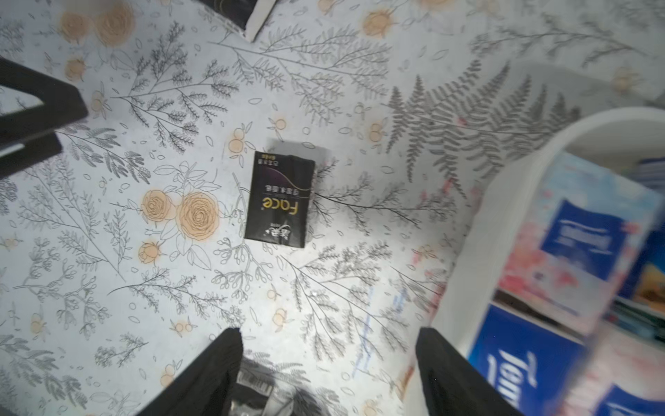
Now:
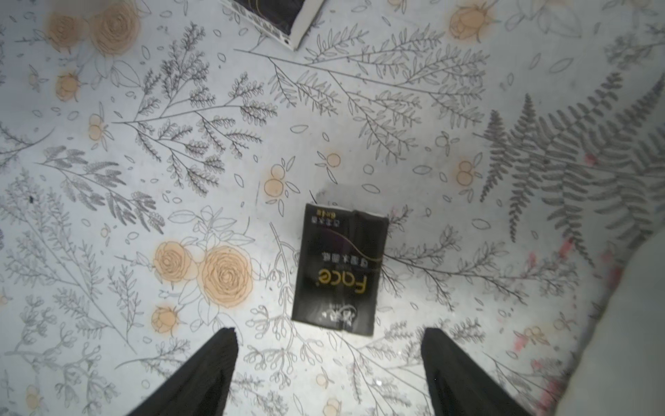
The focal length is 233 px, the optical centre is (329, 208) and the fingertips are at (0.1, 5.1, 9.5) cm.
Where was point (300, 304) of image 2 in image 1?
[249, 224]
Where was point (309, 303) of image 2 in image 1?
[256, 223]
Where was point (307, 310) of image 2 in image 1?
[254, 229]
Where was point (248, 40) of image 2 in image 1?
[217, 35]
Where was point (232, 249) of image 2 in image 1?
[203, 194]
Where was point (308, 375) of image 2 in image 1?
[261, 291]
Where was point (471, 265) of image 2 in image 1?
[381, 200]
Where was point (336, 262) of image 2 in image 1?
[275, 191]
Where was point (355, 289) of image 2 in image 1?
[290, 212]
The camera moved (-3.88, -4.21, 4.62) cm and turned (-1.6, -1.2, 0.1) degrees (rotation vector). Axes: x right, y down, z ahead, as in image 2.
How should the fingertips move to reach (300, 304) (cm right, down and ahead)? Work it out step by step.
Same point in image 1: (249, 224)
Lens distortion: small
With the camera's turn undone = (249, 224) rotated by (1.6, 1.2, -0.1) degrees = (255, 218)
Shift in y = 218 - 304 = -86 px
Pixels from centre = 218 - 208 = 10 px
Depth = (focal length · move down - pixels from centre · move ahead) / shift = (233 · (-4.21) - 10 · 4.62) / (-86) = (-980.93 - 46.2) / (-86) = -1027.13 / (-86) = 11.9 cm
Right of the camera ≈ -1.5 cm
Down from the camera ≈ 4.6 cm
From the fingertips = (right, down, depth) - fingertips = (-1.5, 4.6, 11.9) - (0.1, 5.1, 9.5) = (-1.6, -0.5, 2.4) cm
If I closed now, would that point be between the fingertips? no
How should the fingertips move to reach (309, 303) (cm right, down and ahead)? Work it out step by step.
Same point in image 1: (256, 223)
Lens distortion: small
With the camera's turn undone = (256, 223) rotated by (1.6, 1.2, -0.1) degrees = (261, 217)
Shift in y = 217 - 303 = -86 px
Pixels from centre = 217 - 208 = 9 px
Depth = (focal length · move down - pixels from centre · move ahead) / shift = (233 · (-4.21) - 9 · 4.62) / (-86) = (-980.93 - 41.58) / (-86) = -1022.51 / (-86) = 11.9 cm
Right of the camera ≈ -1.0 cm
Down from the camera ≈ 4.5 cm
From the fingertips = (right, down, depth) - fingertips = (-1.0, 4.5, 11.9) - (0.1, 5.1, 9.5) = (-1.1, -0.6, 2.4) cm
If I closed now, would that point be between the fingertips? no
